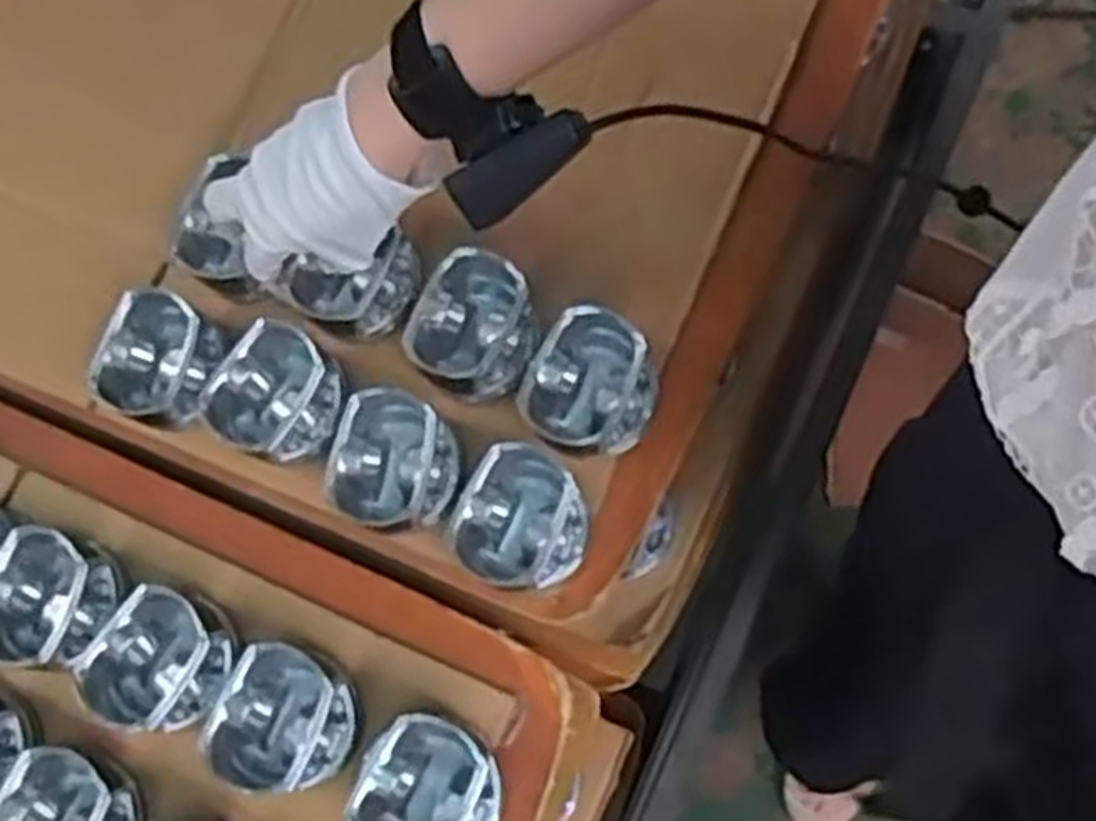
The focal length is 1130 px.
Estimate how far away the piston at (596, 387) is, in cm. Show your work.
Edges: (589, 303), (589, 453)
True span ≈ 8.3 cm
Apparent span = 453 − 303 = 150 px
Distance = focal length × true span ÷ apparent span = 1130 × 8.3 ÷ 150 = 62.5 cm
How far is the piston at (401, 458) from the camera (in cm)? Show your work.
Edges: (393, 387), (393, 529)
True span ≈ 7.9 cm
Apparent span = 529 − 387 = 142 px
Distance = focal length × true span ÷ apparent span = 1130 × 7.9 ÷ 142 = 62.9 cm
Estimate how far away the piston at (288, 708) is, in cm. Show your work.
Edges: (202, 723), (358, 723)
True span ≈ 8.2 cm
Apparent span = 358 − 202 = 156 px
Distance = focal length × true span ÷ apparent span = 1130 × 8.2 ÷ 156 = 59.4 cm
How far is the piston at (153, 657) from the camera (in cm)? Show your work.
Edges: (208, 605), (110, 724)
True span ≈ 8.4 cm
Apparent span = √((208 − 110)² + (724 − 605)²) = 154 px
Distance = focal length × true span ÷ apparent span = 1130 × 8.4 ÷ 154 = 61.6 cm
